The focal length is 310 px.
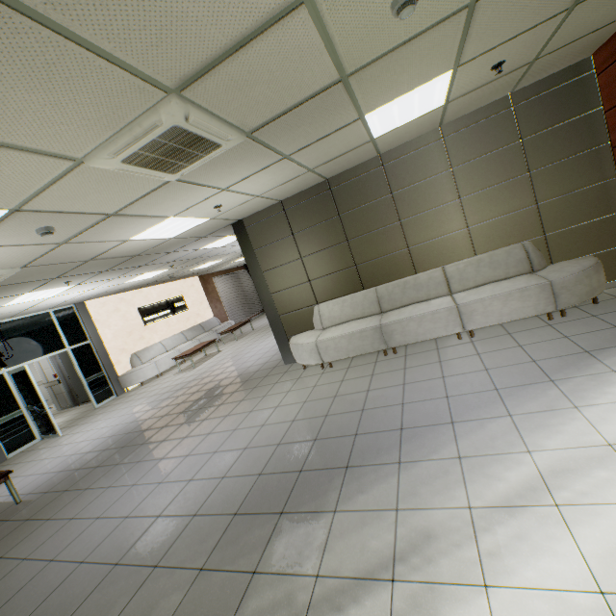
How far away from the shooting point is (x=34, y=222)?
3.20 m

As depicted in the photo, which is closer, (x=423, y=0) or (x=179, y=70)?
(x=179, y=70)

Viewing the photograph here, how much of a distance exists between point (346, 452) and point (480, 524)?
1.37 metres

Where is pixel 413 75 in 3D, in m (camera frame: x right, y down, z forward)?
(1.02, -2.25, 2.99)

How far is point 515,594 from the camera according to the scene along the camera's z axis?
61.7 inches

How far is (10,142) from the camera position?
6.46ft

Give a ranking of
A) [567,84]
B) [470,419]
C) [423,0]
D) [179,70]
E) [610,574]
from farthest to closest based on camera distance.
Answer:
1. [567,84]
2. [470,419]
3. [423,0]
4. [179,70]
5. [610,574]

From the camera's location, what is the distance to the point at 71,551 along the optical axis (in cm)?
315

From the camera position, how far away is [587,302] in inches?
180

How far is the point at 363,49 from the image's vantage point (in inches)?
91.1

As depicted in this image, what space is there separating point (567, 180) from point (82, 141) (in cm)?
609

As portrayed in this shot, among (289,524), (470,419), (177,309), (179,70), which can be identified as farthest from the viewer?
(177,309)

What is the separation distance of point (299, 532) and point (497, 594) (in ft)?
4.41

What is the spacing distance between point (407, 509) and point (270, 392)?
11.9 ft

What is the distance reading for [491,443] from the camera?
102 inches

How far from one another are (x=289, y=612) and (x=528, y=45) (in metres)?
5.39

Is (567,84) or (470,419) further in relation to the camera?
(567,84)

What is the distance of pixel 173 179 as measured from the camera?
10.6ft

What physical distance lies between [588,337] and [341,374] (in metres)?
3.28

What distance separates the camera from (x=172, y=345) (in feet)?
40.8

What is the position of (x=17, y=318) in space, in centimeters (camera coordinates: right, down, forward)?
(-791, 28, 840)

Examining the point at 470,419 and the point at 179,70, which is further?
the point at 470,419

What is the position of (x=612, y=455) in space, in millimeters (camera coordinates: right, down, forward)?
(2084, 1011, 2107)
